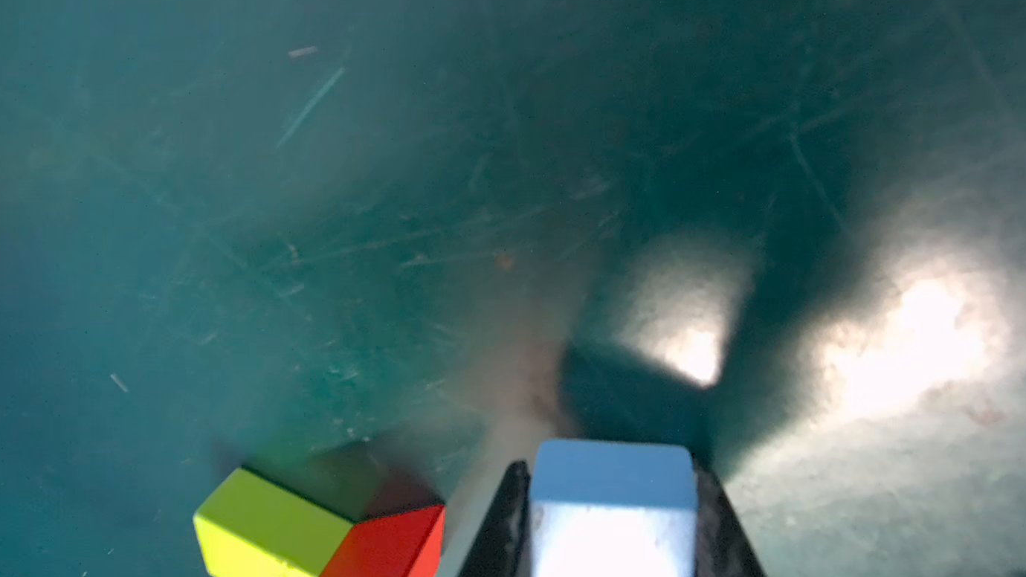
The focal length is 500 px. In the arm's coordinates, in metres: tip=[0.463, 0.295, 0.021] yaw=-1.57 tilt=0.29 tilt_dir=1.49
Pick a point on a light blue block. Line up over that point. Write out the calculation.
Light blue block: pixel (612, 494)
Spot straight below the gripper: (611, 523)
Gap right in the image ≈ 0.002 m
Gap up in the image ≈ 0.017 m
Image right, in the arm's axes = (cos(yaw), sin(yaw)) = (cos(-1.57), sin(-1.57)) = (0.001, -1.000)
Image up, in the arm's axes = (-sin(yaw), cos(yaw)) = (1.000, 0.001)
Move = gap right * image right + gap up * image up = 0.002 * (0.001, -1.000) + 0.017 * (1.000, 0.001) = (0.017, -0.002) m
Target = tip + move = (0.463, 0.295) + (0.017, -0.002) = (0.480, 0.293) m
Distance to move = sqrt(0.017^2 + (-0.002)^2) = 0.017 m
Lined up before the move (within 0.02 m)? 0.017 < 0.02, so yes
